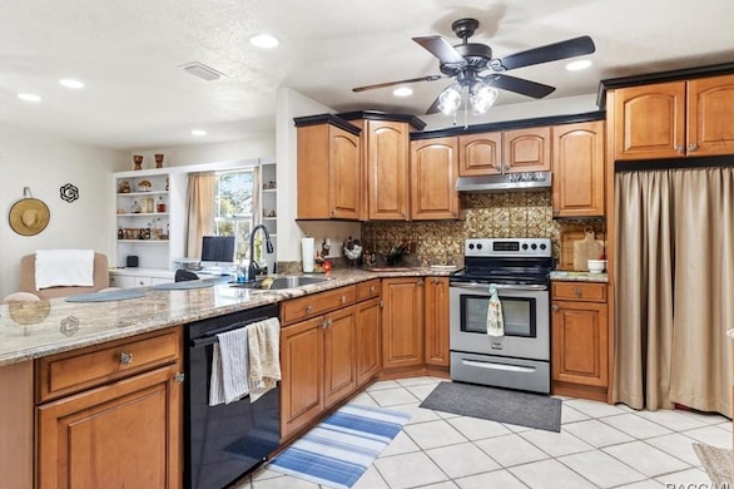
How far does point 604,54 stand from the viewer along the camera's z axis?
2883 millimetres

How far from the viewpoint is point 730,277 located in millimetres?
2886

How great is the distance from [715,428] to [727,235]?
49.8 inches

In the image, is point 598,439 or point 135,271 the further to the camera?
point 135,271

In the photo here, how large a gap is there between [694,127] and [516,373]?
2164 mm

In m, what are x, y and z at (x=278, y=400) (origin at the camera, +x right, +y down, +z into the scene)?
(-0.50, 0.87, 2.35)

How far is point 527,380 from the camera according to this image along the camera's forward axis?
3.36m

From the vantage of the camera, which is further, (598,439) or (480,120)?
(480,120)

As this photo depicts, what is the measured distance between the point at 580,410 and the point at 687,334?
91cm

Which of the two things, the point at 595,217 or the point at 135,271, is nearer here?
the point at 595,217

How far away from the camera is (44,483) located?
1.29 meters

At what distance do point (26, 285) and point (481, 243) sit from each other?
16.8ft

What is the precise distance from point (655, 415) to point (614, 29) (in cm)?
258

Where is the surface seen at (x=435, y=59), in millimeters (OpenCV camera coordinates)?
(468, -1275, 2884)

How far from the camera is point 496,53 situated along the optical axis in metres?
2.85

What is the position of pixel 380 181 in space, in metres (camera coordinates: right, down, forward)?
(0.12, -0.59, 3.90)

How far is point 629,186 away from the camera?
10.3 ft

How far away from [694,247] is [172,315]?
3336mm

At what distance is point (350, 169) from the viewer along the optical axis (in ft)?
12.2

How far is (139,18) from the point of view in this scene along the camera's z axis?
2.30 m

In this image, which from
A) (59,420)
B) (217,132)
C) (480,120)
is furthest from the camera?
(217,132)

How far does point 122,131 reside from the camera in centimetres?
502

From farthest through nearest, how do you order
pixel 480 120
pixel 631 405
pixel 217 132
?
1. pixel 217 132
2. pixel 480 120
3. pixel 631 405
